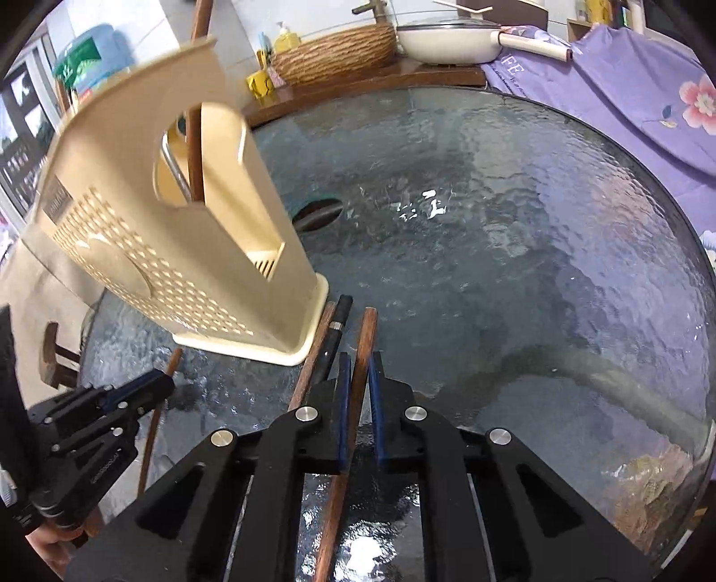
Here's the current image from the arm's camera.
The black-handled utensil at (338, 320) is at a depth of 153 mm.
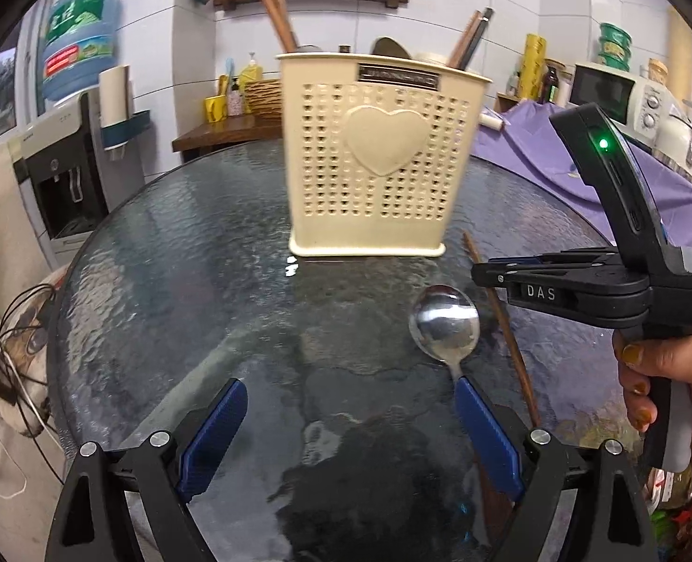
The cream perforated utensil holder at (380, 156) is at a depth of 181 mm.
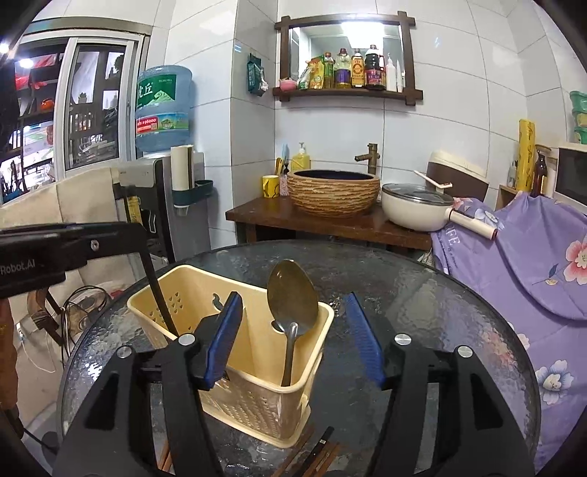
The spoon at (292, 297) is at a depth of 142 mm.
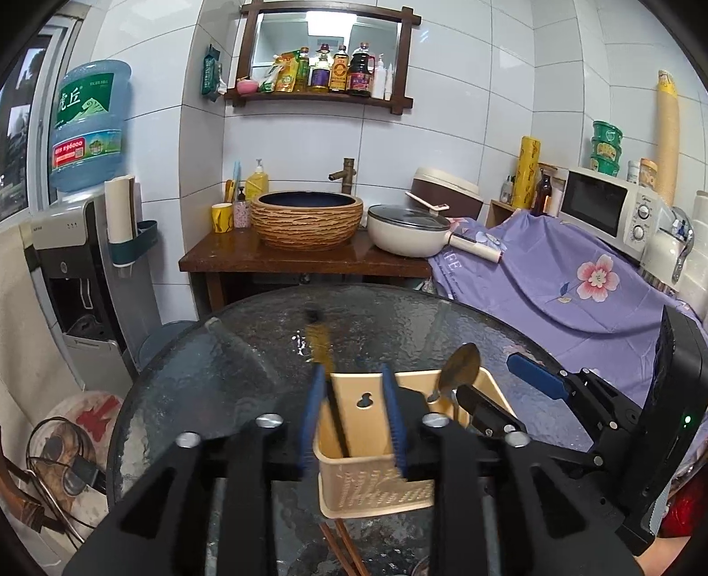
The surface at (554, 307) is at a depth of 683 mm.
